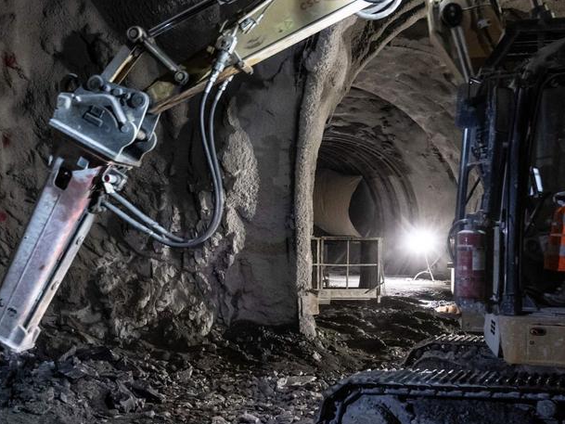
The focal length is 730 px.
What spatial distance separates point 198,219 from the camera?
767 cm

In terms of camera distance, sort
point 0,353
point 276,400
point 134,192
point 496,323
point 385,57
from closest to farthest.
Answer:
point 496,323, point 0,353, point 276,400, point 134,192, point 385,57

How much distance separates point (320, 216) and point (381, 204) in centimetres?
151

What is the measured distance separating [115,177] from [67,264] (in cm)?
66

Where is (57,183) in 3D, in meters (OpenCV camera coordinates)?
(-1.42, -0.18, 4.59)

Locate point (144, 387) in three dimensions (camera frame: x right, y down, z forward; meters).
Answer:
(-1.20, 1.52, 6.19)

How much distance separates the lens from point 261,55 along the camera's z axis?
193 inches

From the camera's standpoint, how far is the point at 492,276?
4.12 meters

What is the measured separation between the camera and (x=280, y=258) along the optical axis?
7.97 meters

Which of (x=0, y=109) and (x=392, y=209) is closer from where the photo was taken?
(x=0, y=109)

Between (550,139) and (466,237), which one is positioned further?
(550,139)

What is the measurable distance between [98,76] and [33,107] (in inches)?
113

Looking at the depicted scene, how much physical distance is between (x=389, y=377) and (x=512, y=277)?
0.91 metres

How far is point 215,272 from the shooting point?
7772 mm

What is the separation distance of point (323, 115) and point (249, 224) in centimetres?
157

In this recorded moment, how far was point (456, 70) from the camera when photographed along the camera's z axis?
5.37m

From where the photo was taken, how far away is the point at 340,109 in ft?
50.6

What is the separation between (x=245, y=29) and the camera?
15.7 ft

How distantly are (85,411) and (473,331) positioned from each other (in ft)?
10.2

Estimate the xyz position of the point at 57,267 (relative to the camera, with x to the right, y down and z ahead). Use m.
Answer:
(-1.45, 0.36, 4.64)

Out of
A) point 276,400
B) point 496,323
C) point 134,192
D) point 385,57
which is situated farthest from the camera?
point 385,57

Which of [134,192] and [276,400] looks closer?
[276,400]

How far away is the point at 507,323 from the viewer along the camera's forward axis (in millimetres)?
3932
